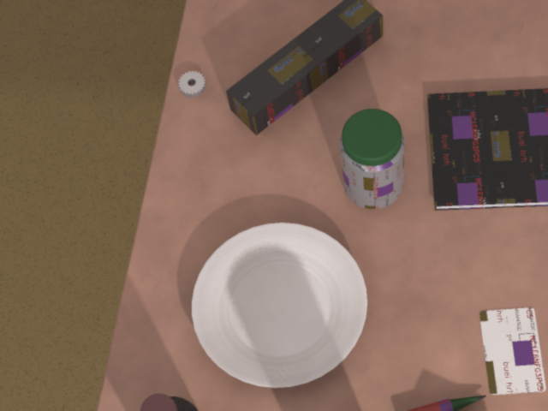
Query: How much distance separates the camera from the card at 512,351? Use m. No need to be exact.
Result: Roughly 1.2 metres
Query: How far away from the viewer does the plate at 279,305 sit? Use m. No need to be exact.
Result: Roughly 1.2 metres
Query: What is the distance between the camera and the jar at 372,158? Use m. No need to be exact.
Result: Roughly 1.1 metres
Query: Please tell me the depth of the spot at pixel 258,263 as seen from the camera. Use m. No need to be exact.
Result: Roughly 1.2 metres
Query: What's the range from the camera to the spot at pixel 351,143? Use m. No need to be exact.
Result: Roughly 1.2 metres
